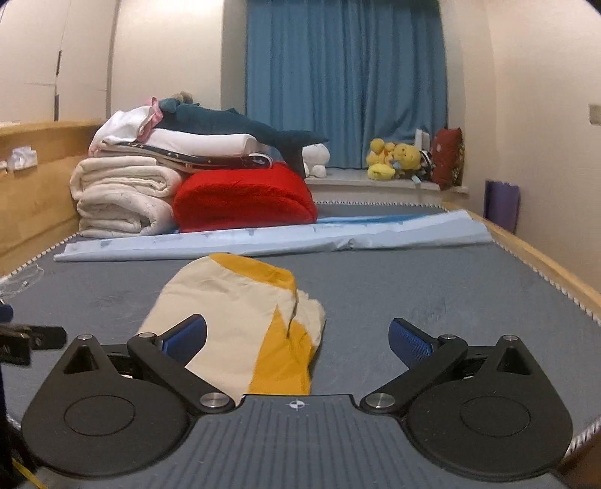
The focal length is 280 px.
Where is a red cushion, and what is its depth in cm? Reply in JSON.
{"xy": [213, 199], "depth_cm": 106.0}
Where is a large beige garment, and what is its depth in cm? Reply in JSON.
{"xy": [263, 326], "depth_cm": 47.2}
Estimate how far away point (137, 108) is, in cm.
108.7
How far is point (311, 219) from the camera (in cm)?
114.3
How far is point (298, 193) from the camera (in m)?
1.121
